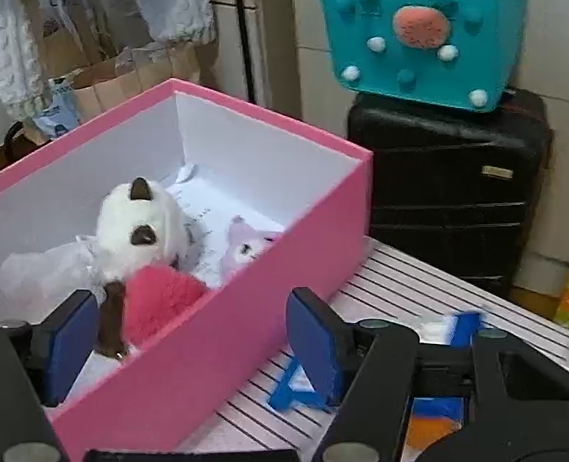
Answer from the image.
(1) How far is the spot at 380,289 from the spot at 537,80, in inches? Round it. Number only.
Solution: 29
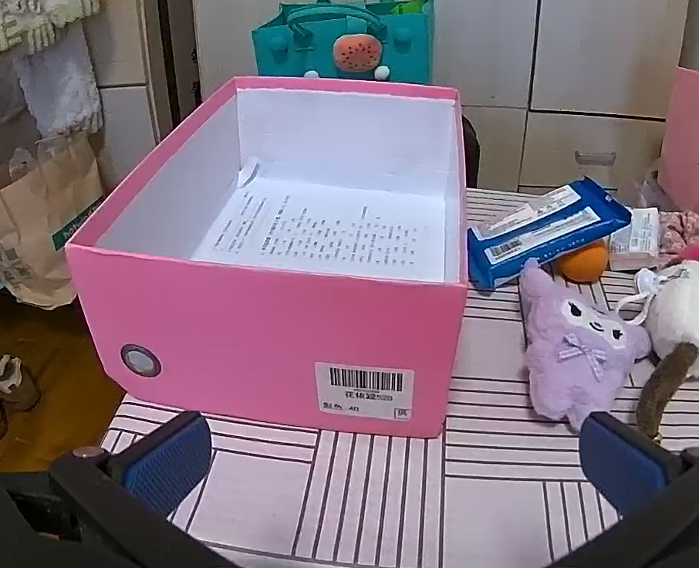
(2) How far is the spot at 629,456 from the spot at 687,400, in inches? Round it. Number only.
Solution: 11
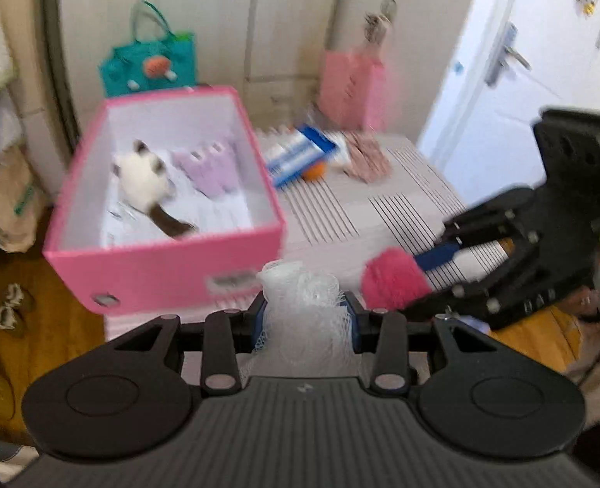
(3) How far is the spot at 389,146 from the spot at 145,26, in inches? Round it. Number only.
Solution: 35
